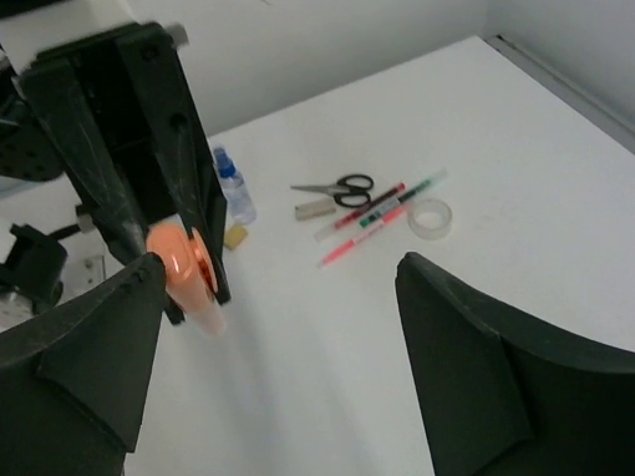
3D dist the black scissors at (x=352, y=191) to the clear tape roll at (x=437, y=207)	112 mm
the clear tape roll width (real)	51 mm
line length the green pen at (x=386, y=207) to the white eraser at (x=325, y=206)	80 mm
